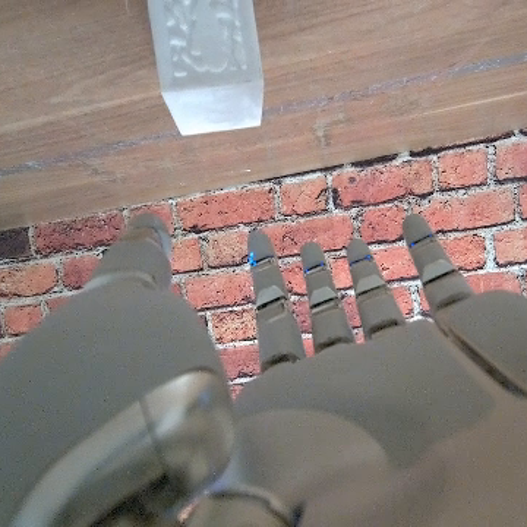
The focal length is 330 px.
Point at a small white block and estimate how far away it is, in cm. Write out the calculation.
Position in the image: (204, 60)
Opposite edges: (158, 70), (259, 55)
Apparent span = sqrt((259 - 158)^2 + (70 - 55)^2) = 102 px
Real span ≈ 5.2 cm
Distance = focal length * real span / apparent span = 330 * 5.2 / 102 = 16.8 cm
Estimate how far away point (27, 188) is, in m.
0.428
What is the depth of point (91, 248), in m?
0.634
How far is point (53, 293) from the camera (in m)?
0.645
